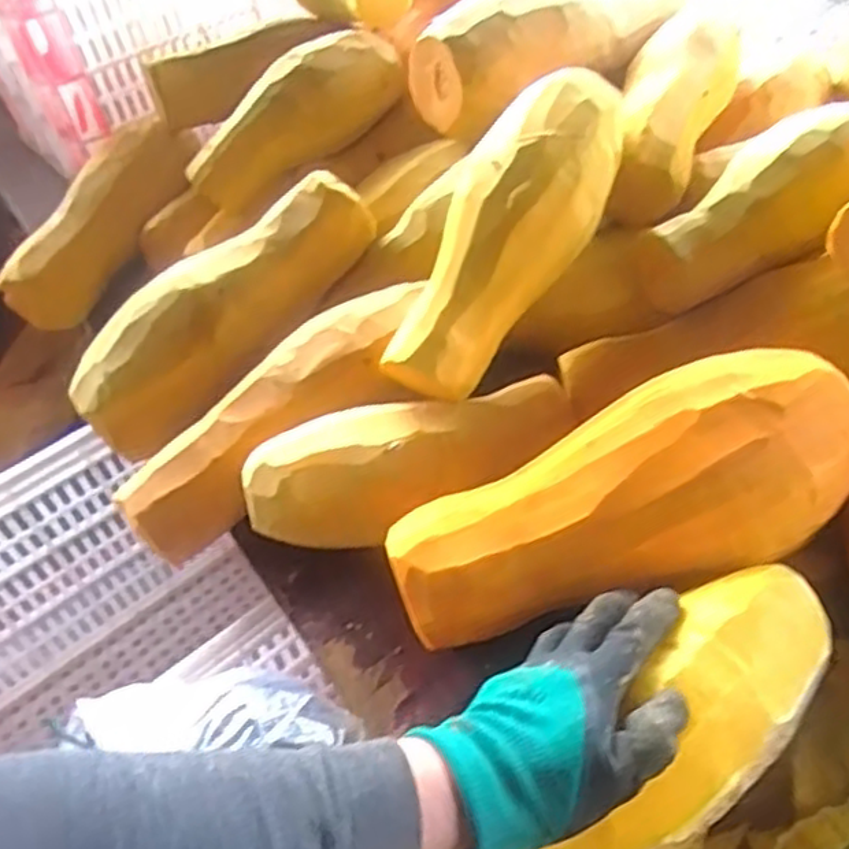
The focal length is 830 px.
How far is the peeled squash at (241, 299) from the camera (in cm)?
75.9
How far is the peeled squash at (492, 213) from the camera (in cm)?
64.0
